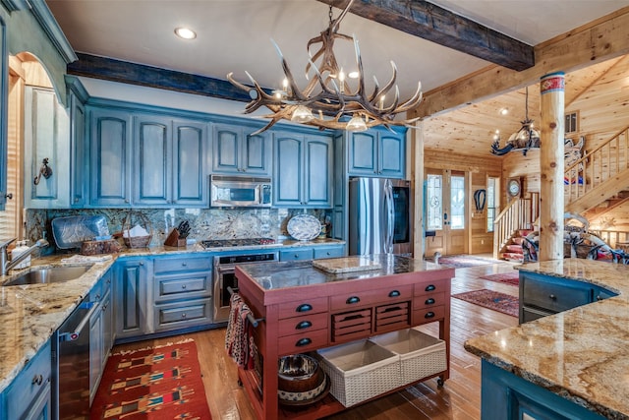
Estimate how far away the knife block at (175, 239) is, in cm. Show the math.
Opposite edges: (164, 242), (186, 242)
True span ≈ 24.7 cm
Span in the image = 186 − 164 = 22 px
Focal length ≈ 320 px
Depth = focal length × true span / span in the image = 320 × 24.7 / 22 = 359.3 cm
